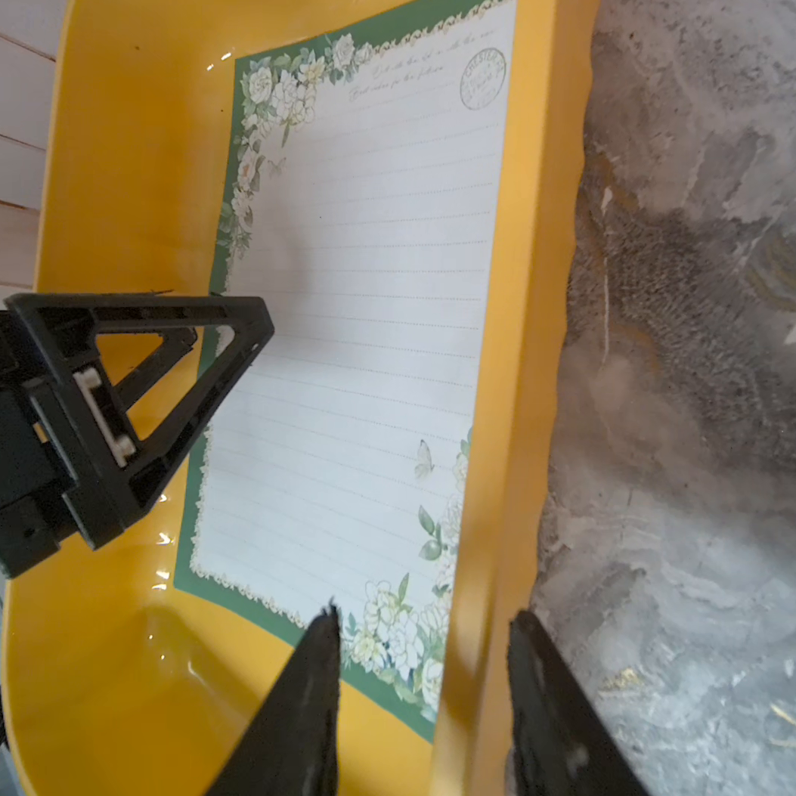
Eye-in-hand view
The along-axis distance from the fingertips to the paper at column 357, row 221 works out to 14.6 cm.
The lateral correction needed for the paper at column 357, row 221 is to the left.
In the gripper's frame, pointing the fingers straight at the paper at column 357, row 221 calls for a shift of 3.0 cm to the left and 4.1 cm up.
